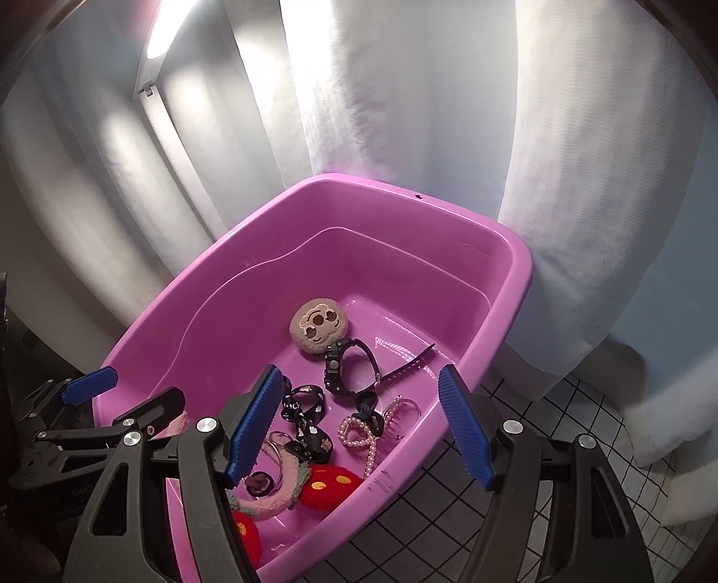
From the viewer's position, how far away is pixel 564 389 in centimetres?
26.4

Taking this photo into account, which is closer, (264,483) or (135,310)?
(264,483)

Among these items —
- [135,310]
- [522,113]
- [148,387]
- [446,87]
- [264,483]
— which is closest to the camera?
[522,113]

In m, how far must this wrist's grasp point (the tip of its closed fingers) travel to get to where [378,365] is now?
0.212

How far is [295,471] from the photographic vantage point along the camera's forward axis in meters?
0.247

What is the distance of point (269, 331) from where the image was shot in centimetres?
33.3

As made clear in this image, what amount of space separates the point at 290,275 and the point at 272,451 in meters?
0.211

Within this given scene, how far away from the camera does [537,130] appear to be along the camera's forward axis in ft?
0.361

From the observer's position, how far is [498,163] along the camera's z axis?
20.2 cm

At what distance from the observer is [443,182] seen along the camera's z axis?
10.34 inches

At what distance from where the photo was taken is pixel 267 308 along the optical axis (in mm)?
316

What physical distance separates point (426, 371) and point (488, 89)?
30.5 centimetres

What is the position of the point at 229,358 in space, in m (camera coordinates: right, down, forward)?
(-0.157, 0.063, 0.301)

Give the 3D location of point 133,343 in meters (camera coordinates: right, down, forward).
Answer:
(-0.219, 0.036, 0.199)

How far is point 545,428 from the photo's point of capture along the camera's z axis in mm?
246

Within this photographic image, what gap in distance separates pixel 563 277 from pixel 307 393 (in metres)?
0.288

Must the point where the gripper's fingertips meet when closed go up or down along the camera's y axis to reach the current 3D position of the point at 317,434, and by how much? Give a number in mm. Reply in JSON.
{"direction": "down", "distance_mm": 96}

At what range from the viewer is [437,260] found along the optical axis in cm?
24.7

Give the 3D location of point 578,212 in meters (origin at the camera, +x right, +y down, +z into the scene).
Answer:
(0.124, -0.054, 0.115)

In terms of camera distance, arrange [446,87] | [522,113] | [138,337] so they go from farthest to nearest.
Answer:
[138,337]
[446,87]
[522,113]

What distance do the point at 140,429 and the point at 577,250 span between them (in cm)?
26.6

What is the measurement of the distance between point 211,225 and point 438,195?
0.365 metres

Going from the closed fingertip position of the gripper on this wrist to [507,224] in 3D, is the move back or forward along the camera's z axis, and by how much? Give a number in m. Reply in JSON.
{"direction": "forward", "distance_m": 0.055}

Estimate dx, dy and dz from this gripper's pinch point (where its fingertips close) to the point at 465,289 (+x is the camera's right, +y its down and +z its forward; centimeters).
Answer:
(9.5, -5.1, 11.2)

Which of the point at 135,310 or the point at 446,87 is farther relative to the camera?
the point at 135,310

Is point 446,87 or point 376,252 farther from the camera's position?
point 376,252

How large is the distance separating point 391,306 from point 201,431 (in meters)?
0.305
